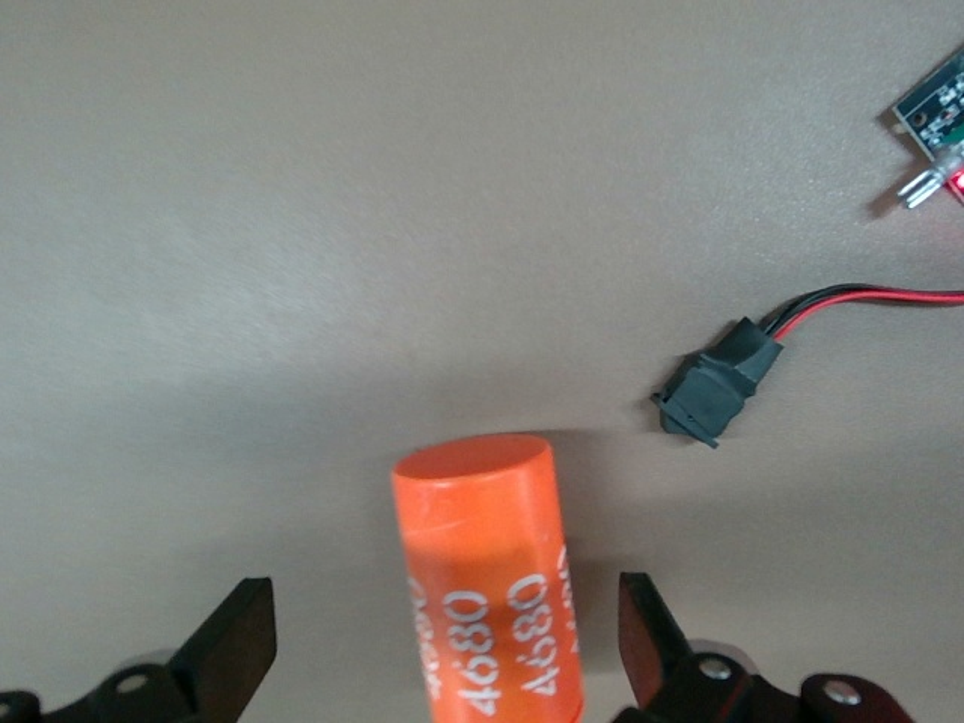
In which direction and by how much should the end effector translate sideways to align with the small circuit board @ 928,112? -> It's 12.9 centimetres right.
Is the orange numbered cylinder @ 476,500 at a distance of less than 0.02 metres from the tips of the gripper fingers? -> no
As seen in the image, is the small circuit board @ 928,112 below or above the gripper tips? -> In the image, the small circuit board @ 928,112 is above the gripper tips.
